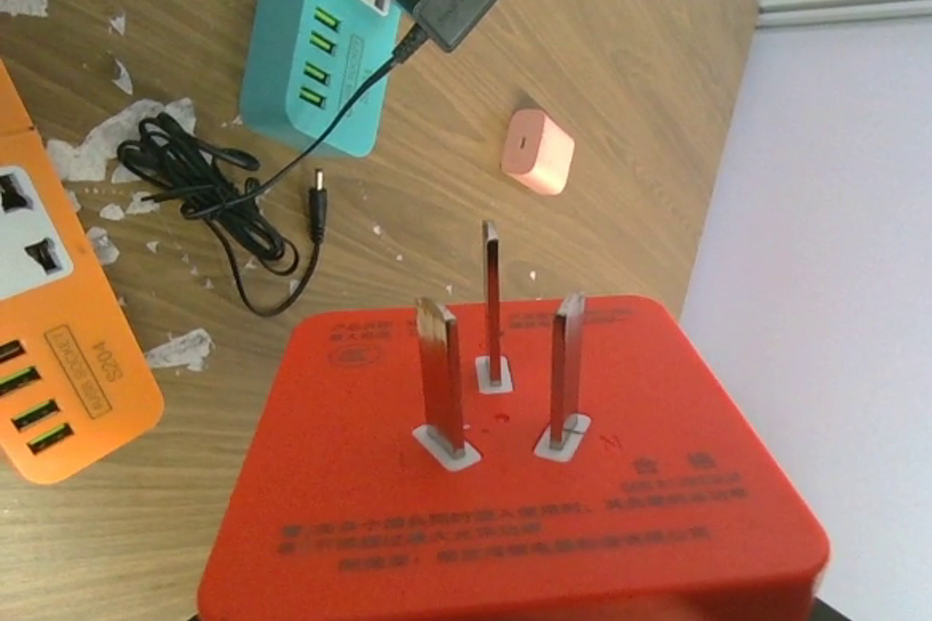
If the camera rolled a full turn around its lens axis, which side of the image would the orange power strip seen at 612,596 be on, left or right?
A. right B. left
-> A.
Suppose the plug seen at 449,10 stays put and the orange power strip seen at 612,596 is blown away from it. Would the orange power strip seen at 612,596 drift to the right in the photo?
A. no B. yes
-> B.
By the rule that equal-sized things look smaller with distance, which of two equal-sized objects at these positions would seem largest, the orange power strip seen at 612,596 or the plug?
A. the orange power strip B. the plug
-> A.
